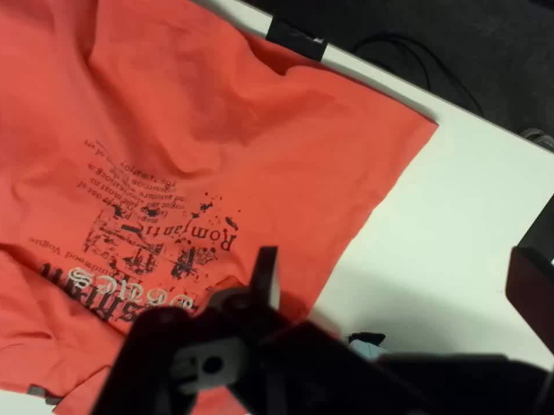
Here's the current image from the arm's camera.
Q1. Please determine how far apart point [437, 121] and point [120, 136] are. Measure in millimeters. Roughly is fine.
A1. 275 millimeters

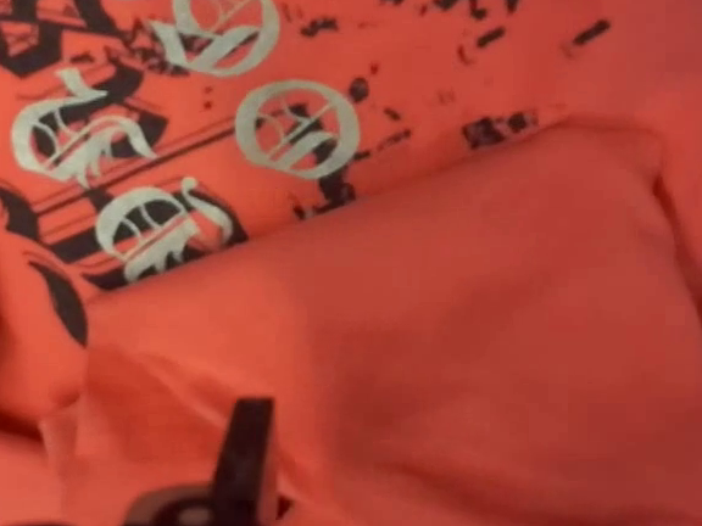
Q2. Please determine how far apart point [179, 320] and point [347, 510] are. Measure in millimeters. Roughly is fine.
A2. 56 millimeters

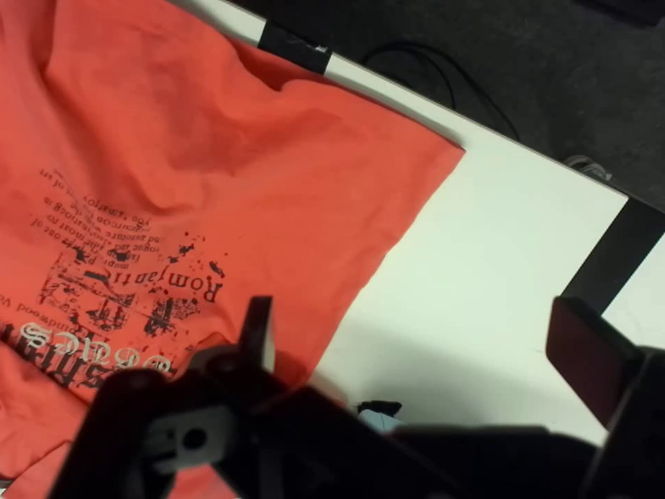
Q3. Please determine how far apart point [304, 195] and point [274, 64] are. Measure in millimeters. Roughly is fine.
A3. 100 millimeters

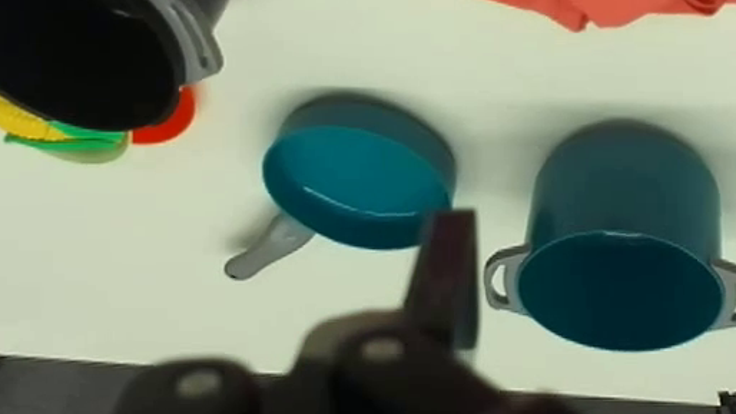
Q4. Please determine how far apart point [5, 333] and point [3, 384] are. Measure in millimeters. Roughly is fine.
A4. 322 millimeters

